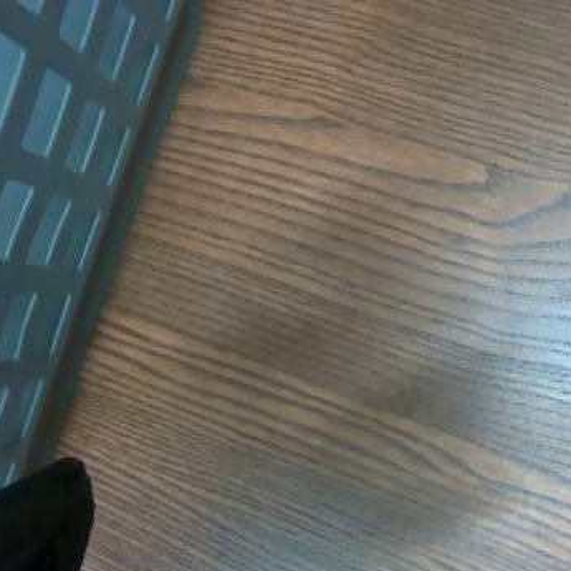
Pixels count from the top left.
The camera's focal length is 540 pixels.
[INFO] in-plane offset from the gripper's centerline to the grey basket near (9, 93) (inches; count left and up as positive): [+4, +2]
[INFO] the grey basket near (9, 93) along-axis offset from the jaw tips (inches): 3
